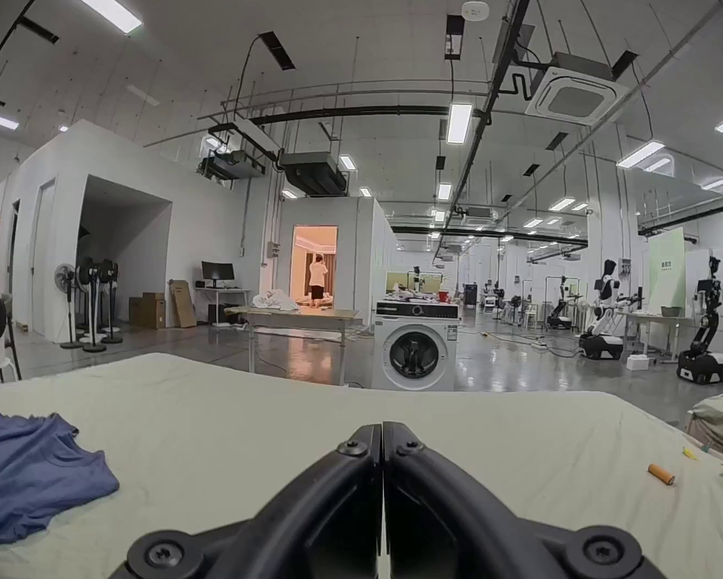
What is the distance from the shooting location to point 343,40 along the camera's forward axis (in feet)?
14.615

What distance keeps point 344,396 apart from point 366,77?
6607 mm

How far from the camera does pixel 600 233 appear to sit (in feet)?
18.241

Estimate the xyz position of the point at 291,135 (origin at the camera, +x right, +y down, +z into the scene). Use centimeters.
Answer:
(-178.4, -380.4, 703.4)

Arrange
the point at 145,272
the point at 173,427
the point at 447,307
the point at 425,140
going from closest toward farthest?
the point at 173,427 < the point at 447,307 < the point at 145,272 < the point at 425,140

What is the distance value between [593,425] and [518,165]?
9778mm

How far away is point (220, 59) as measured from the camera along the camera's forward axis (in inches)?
190.39

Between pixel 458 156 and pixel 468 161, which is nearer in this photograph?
pixel 468 161

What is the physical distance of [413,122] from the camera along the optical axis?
731.6cm

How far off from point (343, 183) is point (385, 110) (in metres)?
2.864

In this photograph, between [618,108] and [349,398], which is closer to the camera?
[349,398]

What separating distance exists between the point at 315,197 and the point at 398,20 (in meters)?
4.539

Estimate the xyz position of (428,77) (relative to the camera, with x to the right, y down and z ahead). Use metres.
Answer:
(1.293, -4.379, 5.350)

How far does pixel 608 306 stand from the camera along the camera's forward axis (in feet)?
12.225

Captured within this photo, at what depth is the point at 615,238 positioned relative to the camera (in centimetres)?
535.9

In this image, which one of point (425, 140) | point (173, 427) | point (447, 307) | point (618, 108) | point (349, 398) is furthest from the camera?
point (425, 140)

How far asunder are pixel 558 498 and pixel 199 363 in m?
1.333

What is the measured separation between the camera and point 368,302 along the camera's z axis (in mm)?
7198

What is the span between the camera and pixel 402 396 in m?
1.015

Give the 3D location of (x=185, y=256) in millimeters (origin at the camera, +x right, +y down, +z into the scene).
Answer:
(-3486, -640, 5543)

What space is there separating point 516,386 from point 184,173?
6.554m

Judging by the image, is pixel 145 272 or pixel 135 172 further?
pixel 145 272

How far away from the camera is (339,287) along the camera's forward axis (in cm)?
732.5
